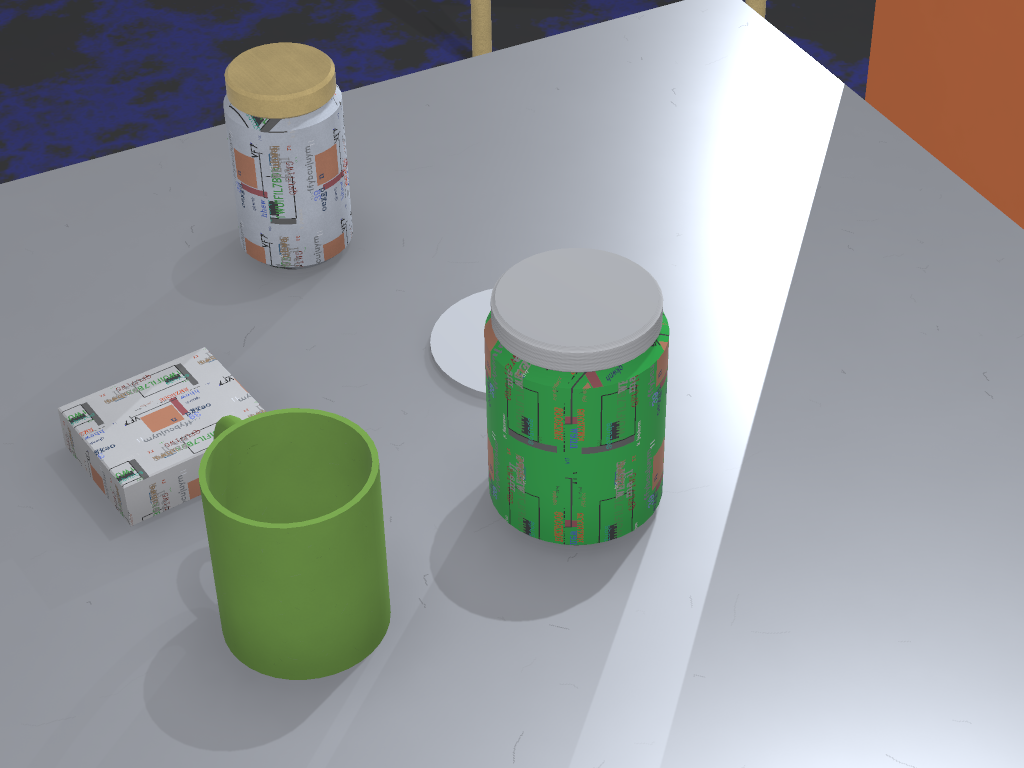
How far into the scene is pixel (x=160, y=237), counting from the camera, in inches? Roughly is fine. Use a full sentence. The distance between the lens and pixel (x=160, y=237) is 47 in.
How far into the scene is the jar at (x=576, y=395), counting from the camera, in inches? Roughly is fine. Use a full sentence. The distance between the lens and the jar at (x=576, y=395) is 36 in.
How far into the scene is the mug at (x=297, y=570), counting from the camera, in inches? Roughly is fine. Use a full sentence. The distance between the lens and the mug at (x=297, y=570) is 34 in.
